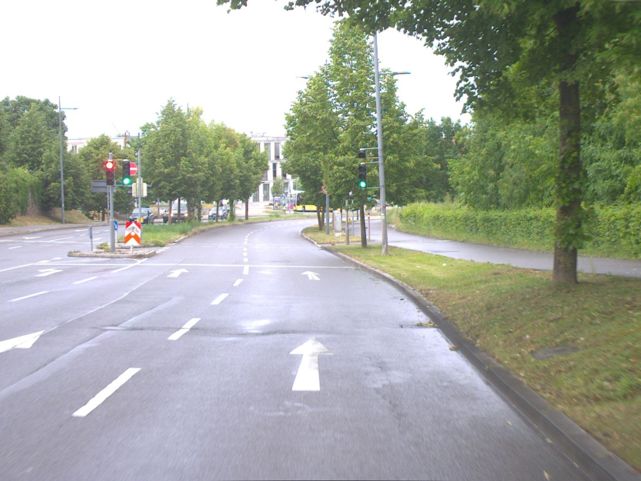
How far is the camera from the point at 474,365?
13781 mm

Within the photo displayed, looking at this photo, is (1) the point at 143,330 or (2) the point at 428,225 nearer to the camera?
(1) the point at 143,330

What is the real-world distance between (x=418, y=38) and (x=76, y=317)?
5.97m

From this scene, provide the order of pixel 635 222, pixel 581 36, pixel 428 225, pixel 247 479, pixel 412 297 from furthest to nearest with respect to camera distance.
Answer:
pixel 428 225 → pixel 635 222 → pixel 412 297 → pixel 581 36 → pixel 247 479

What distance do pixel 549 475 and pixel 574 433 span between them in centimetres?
85

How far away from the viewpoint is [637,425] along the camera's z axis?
8906 millimetres

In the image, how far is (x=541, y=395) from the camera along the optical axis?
10.8 metres

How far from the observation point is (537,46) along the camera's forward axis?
1870 cm

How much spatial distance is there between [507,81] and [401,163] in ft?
116

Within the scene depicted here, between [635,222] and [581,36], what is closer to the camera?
[581,36]

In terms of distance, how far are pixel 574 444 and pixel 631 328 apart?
4082 mm

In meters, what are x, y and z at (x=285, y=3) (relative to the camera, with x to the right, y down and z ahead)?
(-0.45, -2.98, 17.43)

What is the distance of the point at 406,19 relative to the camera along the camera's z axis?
18149 millimetres

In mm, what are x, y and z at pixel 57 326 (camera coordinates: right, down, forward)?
(-3334, 1078, 17383)

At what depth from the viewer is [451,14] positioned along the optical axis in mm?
18441

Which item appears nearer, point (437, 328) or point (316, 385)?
point (316, 385)

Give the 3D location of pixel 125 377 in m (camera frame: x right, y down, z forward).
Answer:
(-1.82, 1.27, 12.86)

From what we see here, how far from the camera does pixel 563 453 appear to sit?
8.88m

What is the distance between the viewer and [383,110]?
174 ft

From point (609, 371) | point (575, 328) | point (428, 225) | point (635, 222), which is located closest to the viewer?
point (609, 371)

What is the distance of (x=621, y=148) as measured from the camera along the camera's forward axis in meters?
45.7

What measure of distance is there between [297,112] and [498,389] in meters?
43.2

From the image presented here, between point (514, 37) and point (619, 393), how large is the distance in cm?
615
